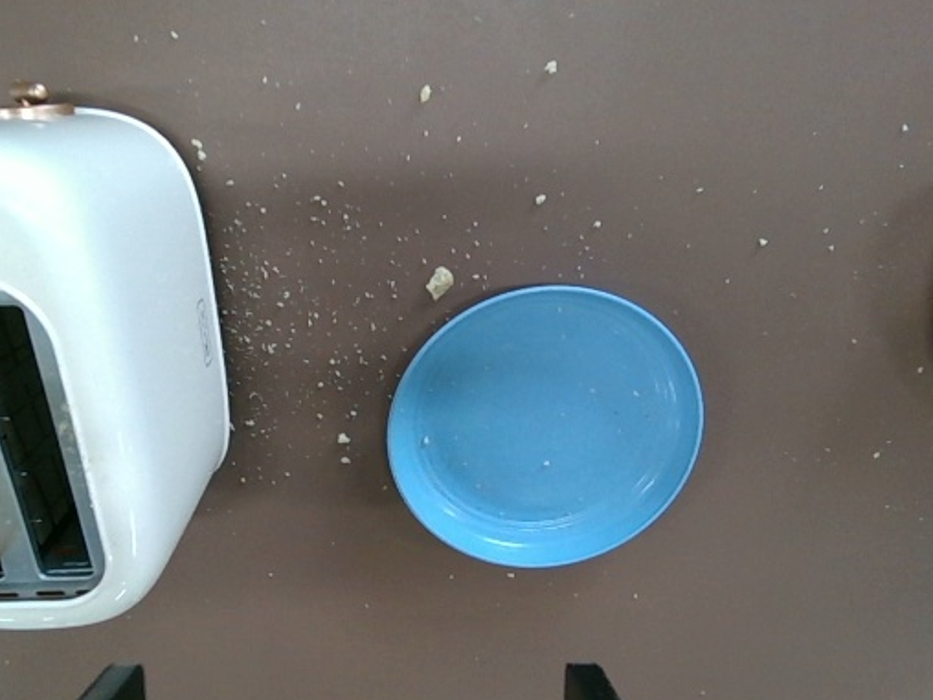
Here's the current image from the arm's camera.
Input: In the camera's view, which direction should the gripper travel to get farther from the toaster, right or left?
Output: Right
Input: In a left-right flipped copy of this image, is the gripper to the left or right of the toaster?
Output: Left
